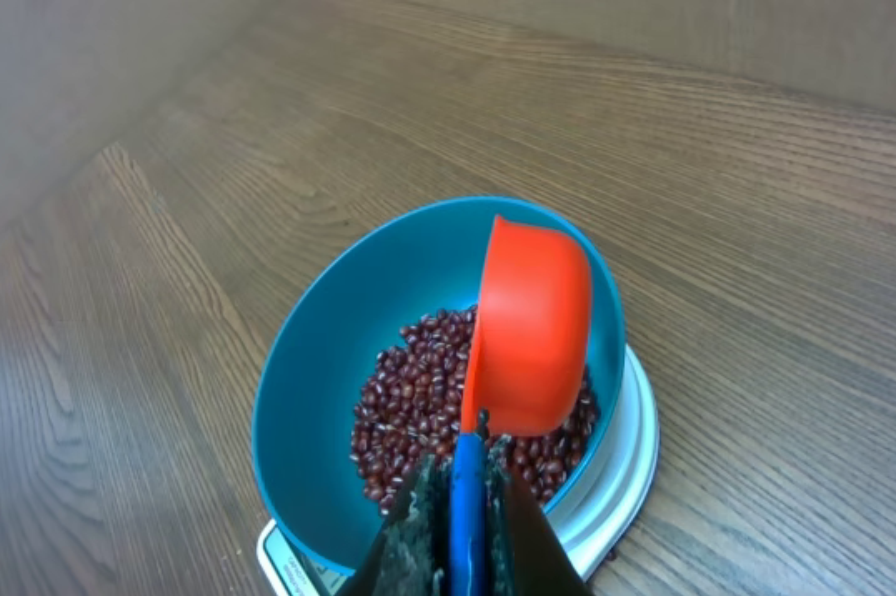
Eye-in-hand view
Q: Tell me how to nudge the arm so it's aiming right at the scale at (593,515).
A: right 45 mm, down 105 mm
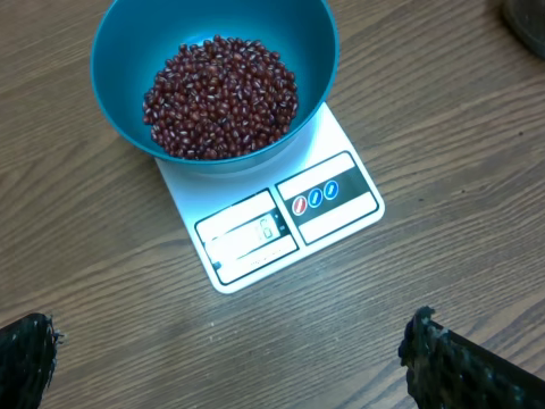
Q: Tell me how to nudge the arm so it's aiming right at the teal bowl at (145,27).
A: left 69 mm, up 71 mm
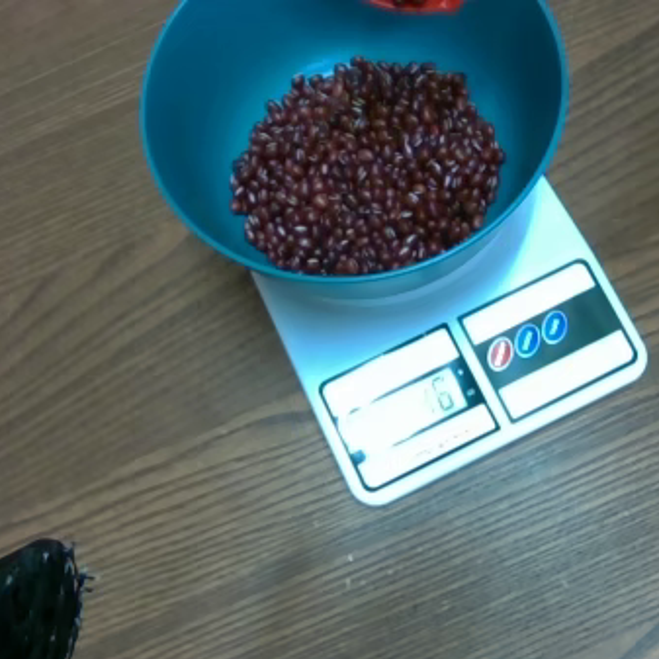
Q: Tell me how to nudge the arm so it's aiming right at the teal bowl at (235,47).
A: left 69 mm, up 71 mm
